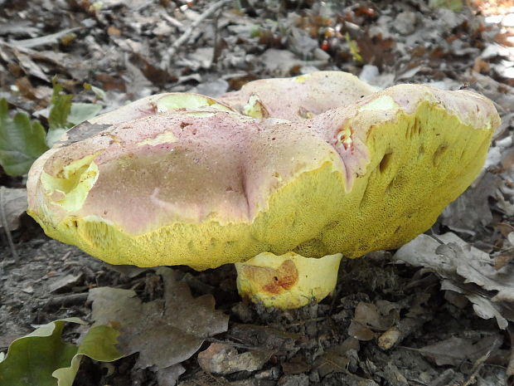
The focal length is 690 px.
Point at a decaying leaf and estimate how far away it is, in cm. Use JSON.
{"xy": [159, 320], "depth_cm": 27.9}
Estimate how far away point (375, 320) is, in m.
0.277
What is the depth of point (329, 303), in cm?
28.7
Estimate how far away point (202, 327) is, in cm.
27.2
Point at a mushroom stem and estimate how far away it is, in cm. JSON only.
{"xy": [287, 279], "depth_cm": 27.2}
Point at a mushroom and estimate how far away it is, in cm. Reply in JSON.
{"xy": [263, 178], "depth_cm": 21.2}
